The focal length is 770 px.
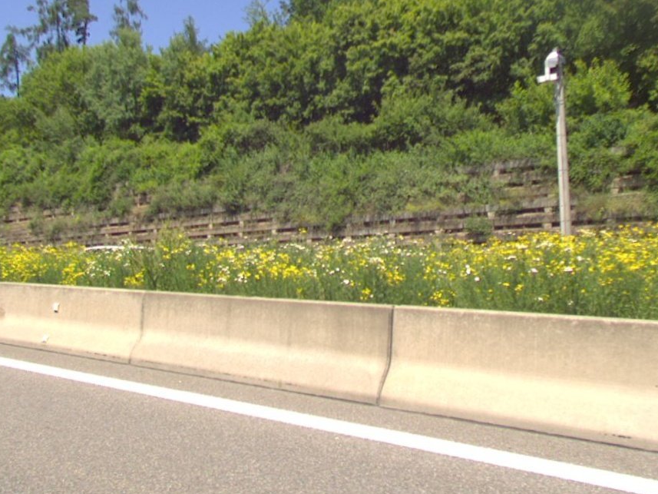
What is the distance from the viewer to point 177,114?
51.9m

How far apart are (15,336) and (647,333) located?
817 centimetres

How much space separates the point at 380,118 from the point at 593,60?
10312mm

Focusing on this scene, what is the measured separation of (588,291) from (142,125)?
53.1 metres

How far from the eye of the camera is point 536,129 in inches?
1241

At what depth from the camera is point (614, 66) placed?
1336 inches

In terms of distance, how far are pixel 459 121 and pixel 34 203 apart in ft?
110

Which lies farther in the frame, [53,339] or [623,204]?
[623,204]

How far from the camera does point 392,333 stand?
6689 millimetres

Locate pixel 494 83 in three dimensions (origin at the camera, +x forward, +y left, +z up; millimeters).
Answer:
(38558, -8201, 7950)

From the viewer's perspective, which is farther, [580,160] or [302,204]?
[302,204]

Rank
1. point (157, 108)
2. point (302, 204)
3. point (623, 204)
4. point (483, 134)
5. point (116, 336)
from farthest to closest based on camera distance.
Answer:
point (157, 108), point (302, 204), point (483, 134), point (623, 204), point (116, 336)

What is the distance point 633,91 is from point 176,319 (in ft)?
102

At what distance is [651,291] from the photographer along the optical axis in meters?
6.08

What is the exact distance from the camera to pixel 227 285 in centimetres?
855

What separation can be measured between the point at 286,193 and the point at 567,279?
108 ft

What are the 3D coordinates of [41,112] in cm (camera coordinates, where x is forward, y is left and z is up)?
(5992, 2306, 1042)

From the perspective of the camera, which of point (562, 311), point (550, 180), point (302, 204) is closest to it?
point (562, 311)

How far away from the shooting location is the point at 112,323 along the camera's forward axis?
30.2 ft

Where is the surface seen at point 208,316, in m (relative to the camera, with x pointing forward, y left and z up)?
(8.18, 1.30, -0.72)

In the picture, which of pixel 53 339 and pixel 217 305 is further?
pixel 53 339

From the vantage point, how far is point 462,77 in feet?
125

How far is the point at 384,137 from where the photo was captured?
36794 mm
